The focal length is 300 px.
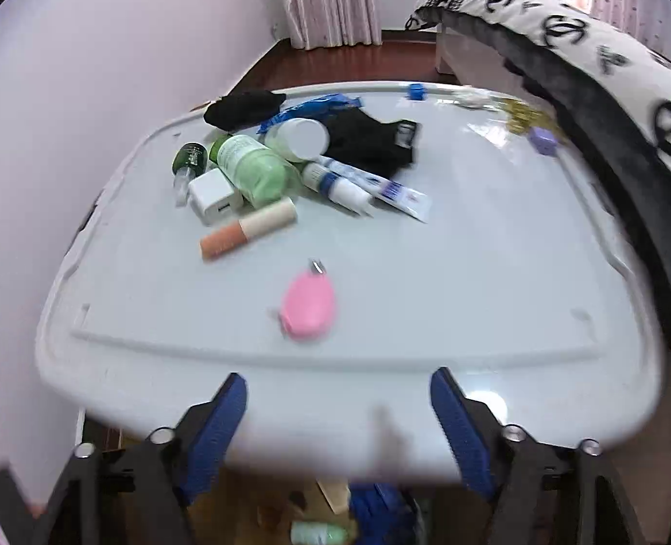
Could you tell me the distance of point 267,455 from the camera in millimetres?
148

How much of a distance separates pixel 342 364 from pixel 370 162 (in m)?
0.178

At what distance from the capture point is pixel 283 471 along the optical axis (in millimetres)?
142

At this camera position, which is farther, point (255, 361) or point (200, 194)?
point (200, 194)

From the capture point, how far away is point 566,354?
151 mm

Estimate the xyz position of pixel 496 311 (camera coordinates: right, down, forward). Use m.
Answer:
(0.108, 0.024, 0.177)

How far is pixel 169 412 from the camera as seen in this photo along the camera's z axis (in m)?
0.165

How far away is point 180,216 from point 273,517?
441mm

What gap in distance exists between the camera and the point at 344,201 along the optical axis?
23.5 centimetres

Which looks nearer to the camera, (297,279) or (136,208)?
(297,279)

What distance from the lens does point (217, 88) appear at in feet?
2.654

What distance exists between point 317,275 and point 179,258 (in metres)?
0.132

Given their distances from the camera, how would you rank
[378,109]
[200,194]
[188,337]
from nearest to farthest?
[188,337] → [200,194] → [378,109]

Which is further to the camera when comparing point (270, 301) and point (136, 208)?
point (136, 208)

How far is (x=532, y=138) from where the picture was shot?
0.860ft

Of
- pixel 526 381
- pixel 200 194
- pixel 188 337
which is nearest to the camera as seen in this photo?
pixel 526 381

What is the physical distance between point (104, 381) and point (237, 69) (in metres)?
1.161

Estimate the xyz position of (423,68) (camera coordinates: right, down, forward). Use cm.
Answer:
(40.5, -96.5, 109.4)

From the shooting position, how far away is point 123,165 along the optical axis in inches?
13.86

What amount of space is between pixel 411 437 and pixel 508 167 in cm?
26.2

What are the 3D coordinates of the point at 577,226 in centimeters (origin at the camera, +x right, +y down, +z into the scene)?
(22.4, -4.9, 20.4)

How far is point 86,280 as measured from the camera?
0.798 ft

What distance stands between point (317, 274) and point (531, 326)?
154 millimetres
